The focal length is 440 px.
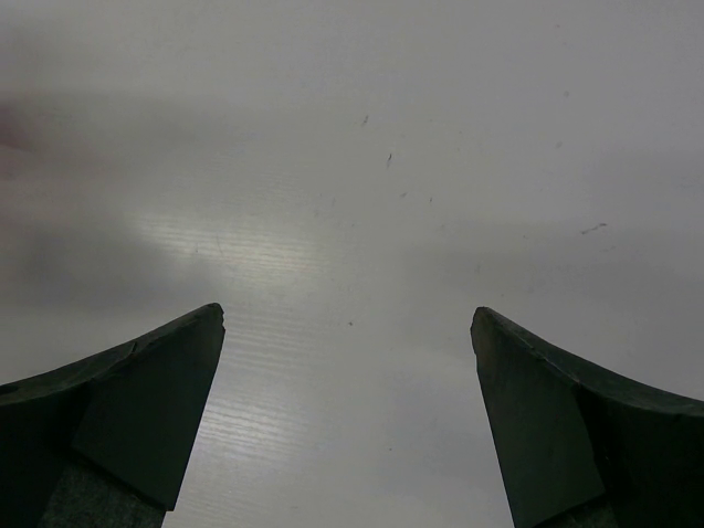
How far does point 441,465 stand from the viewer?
0.283 metres

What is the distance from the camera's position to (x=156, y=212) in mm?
336

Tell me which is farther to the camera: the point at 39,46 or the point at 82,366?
the point at 39,46

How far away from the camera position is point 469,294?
296 millimetres

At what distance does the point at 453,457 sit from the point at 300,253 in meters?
0.174

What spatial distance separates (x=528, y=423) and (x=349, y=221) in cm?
23.1

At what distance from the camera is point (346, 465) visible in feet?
0.956

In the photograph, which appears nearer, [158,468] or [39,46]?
[158,468]

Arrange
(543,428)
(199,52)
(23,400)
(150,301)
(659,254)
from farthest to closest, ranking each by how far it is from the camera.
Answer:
(199,52) > (150,301) > (659,254) > (543,428) > (23,400)

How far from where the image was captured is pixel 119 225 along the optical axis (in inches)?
13.34

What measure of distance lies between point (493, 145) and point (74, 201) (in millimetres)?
327

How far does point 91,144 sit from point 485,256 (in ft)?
1.058

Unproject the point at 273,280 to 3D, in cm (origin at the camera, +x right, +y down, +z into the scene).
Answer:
(-5.7, 1.2, 31.6)

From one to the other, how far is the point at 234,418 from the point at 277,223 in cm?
14.2

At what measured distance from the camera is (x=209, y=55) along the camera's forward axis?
0.351 metres

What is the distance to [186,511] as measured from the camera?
301mm

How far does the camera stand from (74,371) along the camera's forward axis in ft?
0.293

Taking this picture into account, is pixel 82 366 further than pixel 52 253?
No

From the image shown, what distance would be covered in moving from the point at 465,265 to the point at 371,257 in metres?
0.066

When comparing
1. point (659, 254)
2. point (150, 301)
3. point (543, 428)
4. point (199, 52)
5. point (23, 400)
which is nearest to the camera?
point (23, 400)

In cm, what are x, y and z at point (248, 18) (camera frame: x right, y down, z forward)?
(-8.4, -20.0, 35.1)

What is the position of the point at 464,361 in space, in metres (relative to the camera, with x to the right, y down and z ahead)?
(0.076, 0.066, 0.291)

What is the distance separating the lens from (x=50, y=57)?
37.0cm
